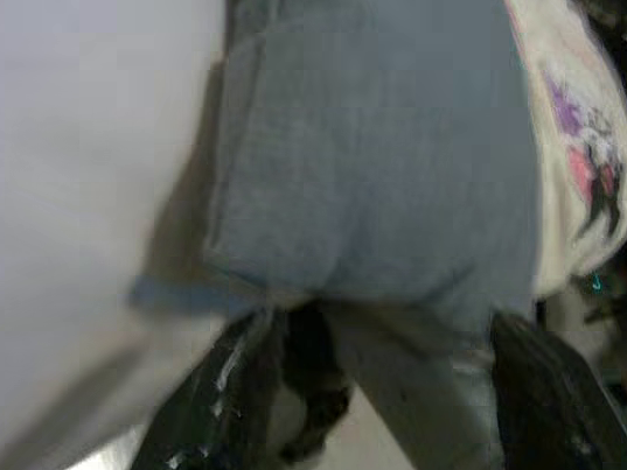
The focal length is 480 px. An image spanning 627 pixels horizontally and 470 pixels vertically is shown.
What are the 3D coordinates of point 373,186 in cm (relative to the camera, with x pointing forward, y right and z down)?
(14.5, 1.8, -1.5)

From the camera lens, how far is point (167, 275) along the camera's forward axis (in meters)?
0.143

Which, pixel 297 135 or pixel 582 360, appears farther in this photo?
pixel 297 135

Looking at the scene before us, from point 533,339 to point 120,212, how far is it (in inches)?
4.19

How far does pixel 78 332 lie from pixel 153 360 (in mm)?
31

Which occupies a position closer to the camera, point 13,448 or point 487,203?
point 13,448

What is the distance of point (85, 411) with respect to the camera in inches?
5.54

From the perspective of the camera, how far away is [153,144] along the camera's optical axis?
13.3 cm

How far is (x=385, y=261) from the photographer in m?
0.161

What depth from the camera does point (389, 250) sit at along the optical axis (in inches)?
6.28

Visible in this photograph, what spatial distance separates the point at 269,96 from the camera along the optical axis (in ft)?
0.441

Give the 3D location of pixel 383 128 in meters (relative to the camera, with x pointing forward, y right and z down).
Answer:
(0.147, 0.021, -0.032)

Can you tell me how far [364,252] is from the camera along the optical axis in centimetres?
15.3

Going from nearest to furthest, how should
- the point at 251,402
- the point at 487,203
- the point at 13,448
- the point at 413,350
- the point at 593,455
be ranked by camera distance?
the point at 593,455, the point at 251,402, the point at 13,448, the point at 487,203, the point at 413,350

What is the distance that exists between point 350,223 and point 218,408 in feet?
0.264

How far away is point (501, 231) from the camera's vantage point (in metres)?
0.200

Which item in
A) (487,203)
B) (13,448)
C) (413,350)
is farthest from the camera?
(413,350)

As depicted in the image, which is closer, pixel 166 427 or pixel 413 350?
pixel 166 427

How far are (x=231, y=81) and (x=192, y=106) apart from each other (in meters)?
0.014

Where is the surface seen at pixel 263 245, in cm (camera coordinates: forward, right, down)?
(13.0, -1.4, 0.3)

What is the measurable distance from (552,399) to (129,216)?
0.109 metres

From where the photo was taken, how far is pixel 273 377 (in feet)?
0.345
